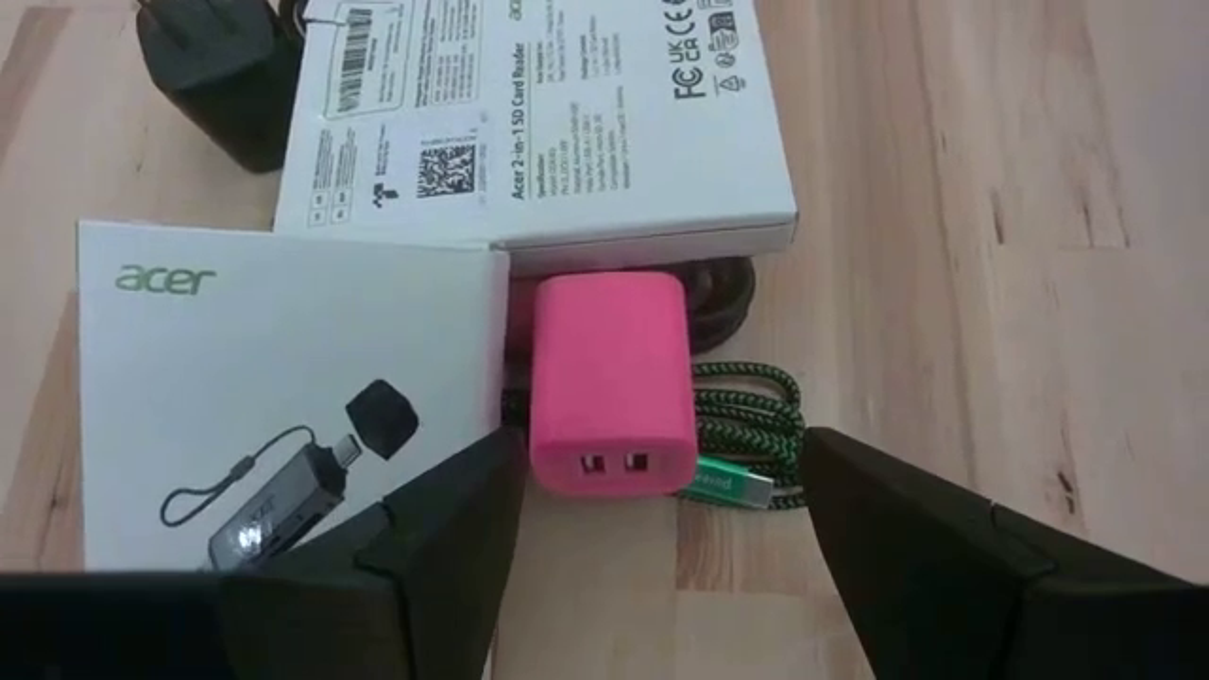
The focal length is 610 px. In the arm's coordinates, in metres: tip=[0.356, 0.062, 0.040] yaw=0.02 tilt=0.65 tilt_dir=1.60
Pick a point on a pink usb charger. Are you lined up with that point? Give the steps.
Pink usb charger: pixel (609, 408)
Where the gripper would land, going straight down: (666, 454)
Error right in the image ~ -0.011 m
Error up in the image ~ 0.007 m
Image right, in the arm's axes = (cos(yaw), sin(yaw)) = (cos(0.02), sin(0.02)) = (1.000, 0.020)
Image up, in the arm's axes = (-sin(yaw), cos(yaw)) = (-0.020, 1.000)
Move = error right * image right + error up * image up = -0.011 * (1.000, 0.020) + 0.007 * (-0.020, 1.000) = (-0.011, 0.007) m
Target = tip + move = (0.356, 0.062) + (-0.011, 0.007) = (0.345, 0.069) m
Length of the move = sqrt((-0.011)**2 + 0.007**2) = 0.013 m
Lined up (within 0.02 m)? 0.013 < 0.02, so yes
